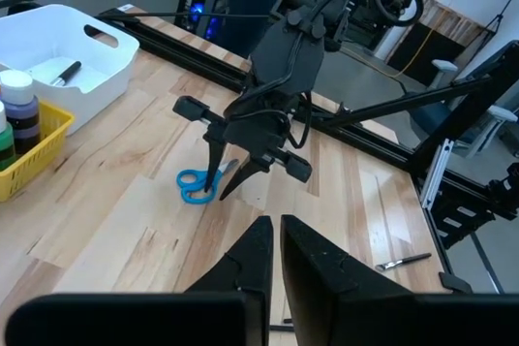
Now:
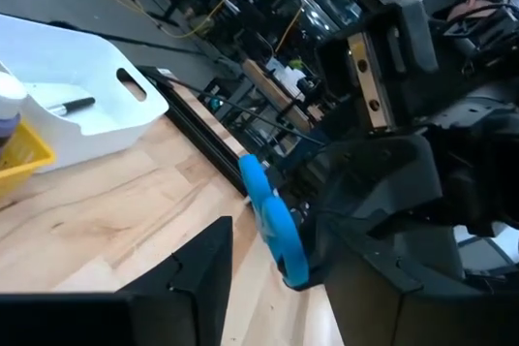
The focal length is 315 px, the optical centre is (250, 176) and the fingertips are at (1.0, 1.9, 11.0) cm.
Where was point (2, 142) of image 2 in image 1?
[36, 120]
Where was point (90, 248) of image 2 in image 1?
[130, 171]
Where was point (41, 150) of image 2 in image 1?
[62, 116]
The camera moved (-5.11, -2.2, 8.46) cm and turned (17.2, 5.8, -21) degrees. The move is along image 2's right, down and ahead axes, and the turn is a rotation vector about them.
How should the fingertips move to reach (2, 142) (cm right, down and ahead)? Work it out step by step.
Same point in image 1: (36, 120)
Lens distortion: small
Without the rotation = (36, 120) rotated by (-17.2, -5.8, 21) degrees = (17, 132)
Parallax in x = 17 − 2 = 15 px
Pixels from centre = 17 − 250 = -233 px
Depth = (focal length × move right − pixels from centre × move ahead) / parallax = (315 × (-5.11) − (-233) × 8.46) / 15 = (-1609.65 − (-1971.18)) / 15 = 361.53 / 15 = 24.1 cm
Right of the camera ≈ -19.3 cm
Down from the camera ≈ -2.6 cm
From the fingertips = (right, down, depth) − fingertips = (-19.3, -2.6, 24.1) − (1.0, 1.9, 11.0) = (-20.3, -4.5, 13.1) cm
Between the fingers? no
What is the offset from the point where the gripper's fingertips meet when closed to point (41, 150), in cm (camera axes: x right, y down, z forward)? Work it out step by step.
Same point in image 1: (62, 116)
Lens distortion: small, but the point shifts too little to triangulate reliably
Depth by eye ≈ 26.0 cm
Right of the camera ≈ -17.5 cm
Down from the camera ≈ -2.2 cm
From the fingertips = (right, down, depth) − fingertips = (-17.5, -2.2, 26.0) − (1.0, 1.9, 11.0) = (-18.5, -4.1, 15.0) cm
Between the fingers? no
